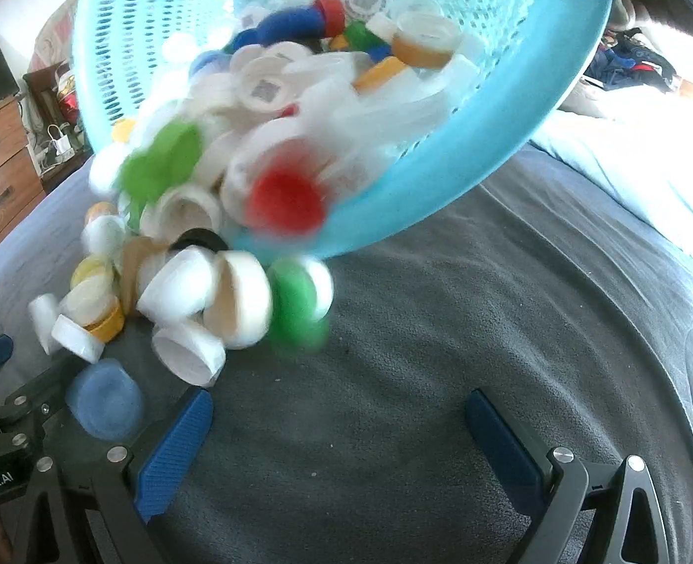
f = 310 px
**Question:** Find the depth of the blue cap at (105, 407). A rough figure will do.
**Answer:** 3 inches

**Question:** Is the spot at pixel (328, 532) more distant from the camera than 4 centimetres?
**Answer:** yes

